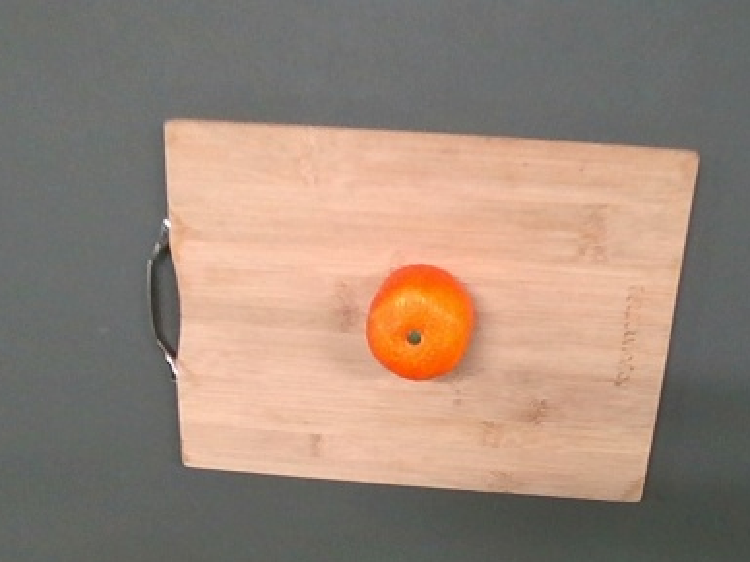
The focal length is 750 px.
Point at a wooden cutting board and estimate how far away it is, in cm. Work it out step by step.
Position in the image: (561, 233)
Opposite edges: (179, 292), (668, 326)
Size in pixels = √((668 - 179)² + (326 - 292)²) = 490 px
Physical size ≈ 32.2 cm
Depth = focal length · physical size / size in pixels = 750 · 32.2 / 490 = 49.3 cm
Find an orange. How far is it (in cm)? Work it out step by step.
Position in the image: (423, 316)
Opposite edges: (395, 373), (446, 271)
Size in pixels = √((446 - 395)² + (373 - 271)²) = 114 px
Physical size ≈ 7.0 cm
Depth = focal length · physical size / size in pixels = 750 · 7.0 / 114 = 46.1 cm
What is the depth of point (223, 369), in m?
0.514
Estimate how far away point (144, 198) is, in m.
0.489
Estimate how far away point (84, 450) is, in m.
0.548
